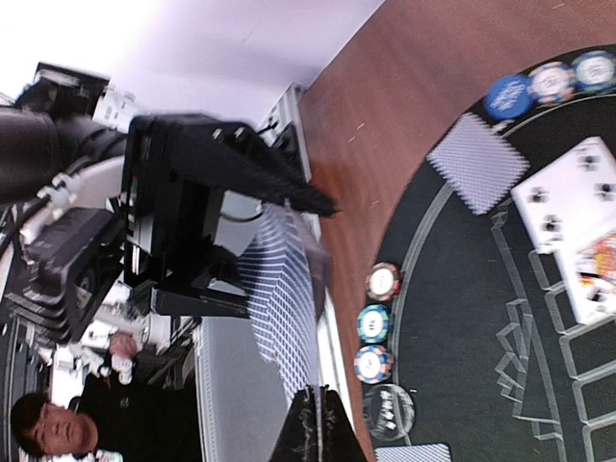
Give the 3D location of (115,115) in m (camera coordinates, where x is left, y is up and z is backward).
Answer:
(0.285, 0.162, -0.394)

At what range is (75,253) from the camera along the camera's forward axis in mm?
86

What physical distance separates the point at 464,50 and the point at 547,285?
0.867 ft

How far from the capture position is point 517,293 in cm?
21.8

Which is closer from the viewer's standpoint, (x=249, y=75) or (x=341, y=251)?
(x=341, y=251)

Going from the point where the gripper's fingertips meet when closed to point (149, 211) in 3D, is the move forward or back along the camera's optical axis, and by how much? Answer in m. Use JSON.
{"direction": "forward", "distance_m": 0.049}

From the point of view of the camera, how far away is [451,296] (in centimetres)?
26.7

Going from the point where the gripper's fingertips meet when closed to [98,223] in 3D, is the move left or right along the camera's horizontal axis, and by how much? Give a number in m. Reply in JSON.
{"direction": "left", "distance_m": 0.080}

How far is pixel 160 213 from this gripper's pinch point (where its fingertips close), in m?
0.111

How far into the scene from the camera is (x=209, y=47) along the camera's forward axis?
549mm

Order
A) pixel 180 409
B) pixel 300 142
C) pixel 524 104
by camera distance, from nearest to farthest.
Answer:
pixel 524 104, pixel 300 142, pixel 180 409

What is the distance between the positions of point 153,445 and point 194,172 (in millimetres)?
1112

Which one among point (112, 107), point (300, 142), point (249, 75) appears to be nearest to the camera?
point (112, 107)

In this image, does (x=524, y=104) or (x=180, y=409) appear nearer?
(x=524, y=104)

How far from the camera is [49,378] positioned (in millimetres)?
2039

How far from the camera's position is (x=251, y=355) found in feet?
1.777

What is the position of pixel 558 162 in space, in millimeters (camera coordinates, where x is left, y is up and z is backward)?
(-195, 53, -205)

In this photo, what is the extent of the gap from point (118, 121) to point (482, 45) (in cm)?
48.1

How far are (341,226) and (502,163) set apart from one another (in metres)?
0.223

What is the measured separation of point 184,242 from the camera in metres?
0.182

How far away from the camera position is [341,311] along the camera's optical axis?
384 mm

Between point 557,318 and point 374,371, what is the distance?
0.182m

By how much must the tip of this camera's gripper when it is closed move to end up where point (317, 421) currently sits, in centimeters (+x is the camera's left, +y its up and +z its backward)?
(0.0, 0.7, 2.0)

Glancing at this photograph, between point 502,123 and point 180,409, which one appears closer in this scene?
point 502,123

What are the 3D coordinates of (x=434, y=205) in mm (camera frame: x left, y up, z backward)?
(-119, 22, -304)

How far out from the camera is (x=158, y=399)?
0.953 metres

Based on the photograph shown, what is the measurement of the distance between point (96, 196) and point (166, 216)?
36 millimetres
